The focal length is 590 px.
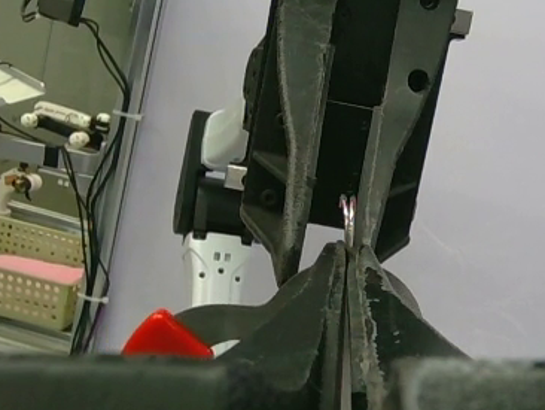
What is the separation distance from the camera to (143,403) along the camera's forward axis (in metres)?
0.034

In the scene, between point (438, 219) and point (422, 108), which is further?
point (438, 219)

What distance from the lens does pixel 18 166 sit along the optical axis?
1374mm

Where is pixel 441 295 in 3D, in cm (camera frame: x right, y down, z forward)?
(23.0, 12.4, 77.5)

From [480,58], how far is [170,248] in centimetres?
48.8

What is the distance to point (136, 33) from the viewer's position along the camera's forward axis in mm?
770

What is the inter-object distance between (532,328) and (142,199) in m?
0.561

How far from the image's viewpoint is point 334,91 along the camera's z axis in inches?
8.67

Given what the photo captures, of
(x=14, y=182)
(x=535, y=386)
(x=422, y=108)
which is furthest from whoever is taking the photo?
(x=14, y=182)

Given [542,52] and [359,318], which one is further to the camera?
[542,52]

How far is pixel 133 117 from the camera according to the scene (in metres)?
0.789

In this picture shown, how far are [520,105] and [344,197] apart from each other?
1.895 ft

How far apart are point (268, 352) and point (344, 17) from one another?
15.9cm

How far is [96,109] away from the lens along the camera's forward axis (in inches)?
93.70

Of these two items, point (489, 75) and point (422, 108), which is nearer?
point (422, 108)

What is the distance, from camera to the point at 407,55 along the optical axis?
20.0 centimetres

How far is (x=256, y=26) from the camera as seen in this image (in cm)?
75.3

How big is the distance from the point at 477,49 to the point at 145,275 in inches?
21.43

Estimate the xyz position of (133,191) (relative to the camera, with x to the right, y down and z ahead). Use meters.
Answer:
(-0.187, -0.019, 0.829)

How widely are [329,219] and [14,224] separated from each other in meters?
1.114

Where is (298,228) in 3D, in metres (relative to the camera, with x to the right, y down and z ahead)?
(0.008, 0.007, 0.170)

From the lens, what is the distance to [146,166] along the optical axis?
818mm

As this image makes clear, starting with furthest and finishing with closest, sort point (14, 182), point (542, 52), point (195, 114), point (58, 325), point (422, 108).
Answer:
point (14, 182) > point (58, 325) > point (542, 52) > point (195, 114) > point (422, 108)
